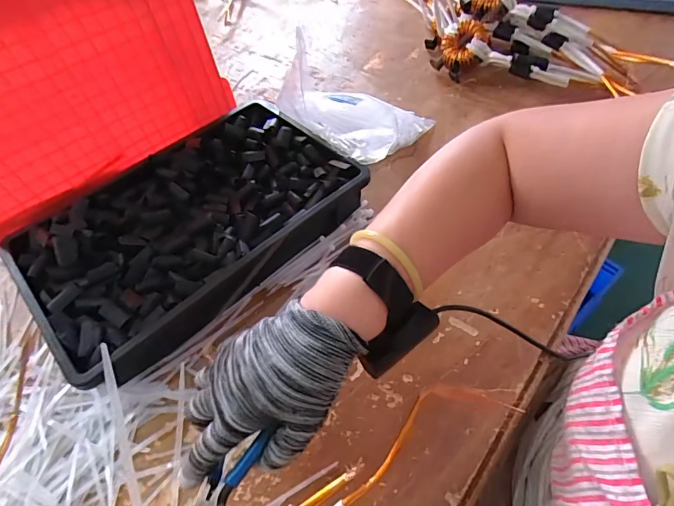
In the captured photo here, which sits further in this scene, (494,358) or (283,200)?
(283,200)

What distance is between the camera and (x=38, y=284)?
45.2 cm

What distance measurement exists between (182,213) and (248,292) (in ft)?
0.476

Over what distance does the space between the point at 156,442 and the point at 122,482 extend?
0.127 ft

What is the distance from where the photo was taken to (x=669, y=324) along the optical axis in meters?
0.214

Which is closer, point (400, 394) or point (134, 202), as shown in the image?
point (400, 394)

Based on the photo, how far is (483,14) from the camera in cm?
67.2

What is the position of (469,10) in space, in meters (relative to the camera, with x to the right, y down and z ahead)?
(0.232, -0.421, 0.706)

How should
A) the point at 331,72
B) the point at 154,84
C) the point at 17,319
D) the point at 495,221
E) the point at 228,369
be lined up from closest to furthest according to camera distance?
the point at 228,369
the point at 495,221
the point at 17,319
the point at 154,84
the point at 331,72

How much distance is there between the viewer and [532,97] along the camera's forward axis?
643 millimetres

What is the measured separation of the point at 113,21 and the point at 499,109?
53.5 cm

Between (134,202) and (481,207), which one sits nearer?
(481,207)

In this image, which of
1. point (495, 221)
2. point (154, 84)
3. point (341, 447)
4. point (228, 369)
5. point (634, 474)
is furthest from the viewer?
point (154, 84)

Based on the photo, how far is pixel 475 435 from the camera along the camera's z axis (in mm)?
368

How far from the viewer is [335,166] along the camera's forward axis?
51.9 cm

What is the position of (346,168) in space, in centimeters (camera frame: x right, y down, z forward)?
(1.2, -10.2, 50.7)

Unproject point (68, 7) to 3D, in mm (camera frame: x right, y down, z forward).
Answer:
(-285, -261, 464)

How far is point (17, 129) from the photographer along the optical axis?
50.3 centimetres

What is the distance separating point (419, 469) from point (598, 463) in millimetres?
169

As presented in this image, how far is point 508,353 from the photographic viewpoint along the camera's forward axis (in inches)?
16.05

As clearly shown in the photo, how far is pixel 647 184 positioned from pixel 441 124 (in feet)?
1.396

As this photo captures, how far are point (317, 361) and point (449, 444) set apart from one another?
0.597 feet

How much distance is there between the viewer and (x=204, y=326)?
0.473 meters
